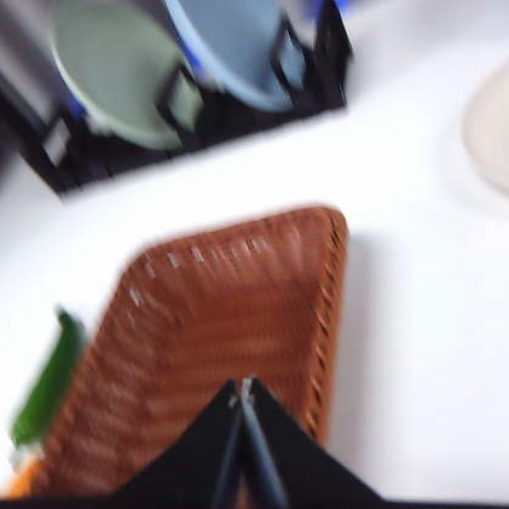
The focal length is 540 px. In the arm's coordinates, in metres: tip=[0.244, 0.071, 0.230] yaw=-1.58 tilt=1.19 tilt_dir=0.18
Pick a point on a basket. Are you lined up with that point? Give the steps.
Basket: at (210, 328)
Spot straight below the gripper: below the image
Error right in the image ≈ -0.120 m
Error up in the image ≈ 0.220 m
Image right, in the arm's axes = (cos(yaw), sin(yaw)) = (cos(-1.58), sin(-1.58)) = (-0.009, -1.000)
Image up, in the arm's axes = (-sin(yaw), cos(yaw)) = (1.000, -0.009)
Move = error right · image right + error up · image up = -0.120 · (-0.009, -1.000) + 0.220 · (1.000, -0.009) = (0.221, 0.118) m
New position = tip + move = (0.244, 0.071) + (0.221, 0.118) = (0.465, 0.189) m
Distance to move = √(0.221² + 0.118²) = 0.251 m
Lined up (within 0.02 m)? 0.251 ≥ 0.02, so no
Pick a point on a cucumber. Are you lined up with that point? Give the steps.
Cucumber: at (48, 381)
Spot straight below the gripper: below the image
Error right in the image ≈ -0.268 m
Error up in the image ≈ 0.199 m
Image right, in the arm's axes = (cos(yaw), sin(yaw)) = (cos(-1.58), sin(-1.58)) = (-0.009, -1.000)
Image up, in the arm's axes = (-sin(yaw), cos(yaw)) = (1.000, -0.009)
Move = error right · image right + error up · image up = -0.268 · (-0.009, -1.000) + 0.199 · (1.000, -0.009) = (0.201, 0.266) m
New position = tip + move = (0.244, 0.071) + (0.201, 0.266) = (0.445, 0.337) m
Distance to move = √(0.201² + 0.266²) = 0.333 m
Lined up (within 0.02 m)? 0.333 ≥ 0.02, so no
